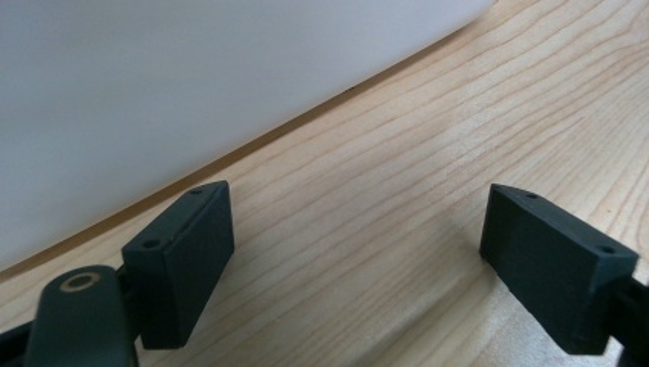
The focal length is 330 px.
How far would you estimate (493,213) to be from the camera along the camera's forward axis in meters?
0.085

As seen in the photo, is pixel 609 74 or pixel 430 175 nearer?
pixel 430 175

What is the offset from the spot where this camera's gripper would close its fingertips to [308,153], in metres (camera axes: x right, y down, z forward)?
(-0.016, -0.019, 0.009)

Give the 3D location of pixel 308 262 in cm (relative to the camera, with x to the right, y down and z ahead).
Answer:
(-0.5, 2.4, 10.3)

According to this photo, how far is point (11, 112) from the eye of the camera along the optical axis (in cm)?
6.6

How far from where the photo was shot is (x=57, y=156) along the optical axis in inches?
3.30

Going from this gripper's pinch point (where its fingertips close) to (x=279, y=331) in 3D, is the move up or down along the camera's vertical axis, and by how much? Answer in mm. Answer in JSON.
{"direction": "down", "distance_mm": 34}

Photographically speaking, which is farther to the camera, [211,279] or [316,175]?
[316,175]

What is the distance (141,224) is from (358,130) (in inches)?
3.25

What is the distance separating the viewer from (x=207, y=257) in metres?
0.077

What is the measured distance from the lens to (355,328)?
94 millimetres

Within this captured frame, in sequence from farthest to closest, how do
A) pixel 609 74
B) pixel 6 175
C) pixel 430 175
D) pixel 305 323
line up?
pixel 609 74 → pixel 430 175 → pixel 305 323 → pixel 6 175

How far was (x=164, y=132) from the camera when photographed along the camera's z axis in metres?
0.095

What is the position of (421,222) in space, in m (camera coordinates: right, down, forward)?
(0.032, 0.013, 0.109)

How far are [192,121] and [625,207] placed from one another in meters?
0.143

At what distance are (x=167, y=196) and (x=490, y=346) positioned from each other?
0.345 feet

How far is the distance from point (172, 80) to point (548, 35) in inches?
6.43

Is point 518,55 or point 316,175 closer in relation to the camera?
point 316,175

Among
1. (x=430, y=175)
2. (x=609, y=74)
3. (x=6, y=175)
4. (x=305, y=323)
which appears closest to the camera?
(x=6, y=175)

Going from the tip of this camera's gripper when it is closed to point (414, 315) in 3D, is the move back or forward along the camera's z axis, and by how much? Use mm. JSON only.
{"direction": "back", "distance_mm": 18}

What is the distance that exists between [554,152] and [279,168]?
102 millimetres

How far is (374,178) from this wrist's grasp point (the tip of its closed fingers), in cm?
1.3

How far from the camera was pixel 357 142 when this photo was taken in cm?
12.4

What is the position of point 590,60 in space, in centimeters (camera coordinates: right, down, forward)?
(11.6, -5.4, 14.5)

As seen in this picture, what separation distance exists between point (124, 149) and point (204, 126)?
0.88 inches

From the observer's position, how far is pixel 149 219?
10.8 cm

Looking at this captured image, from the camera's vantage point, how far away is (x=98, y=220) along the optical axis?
0.341ft
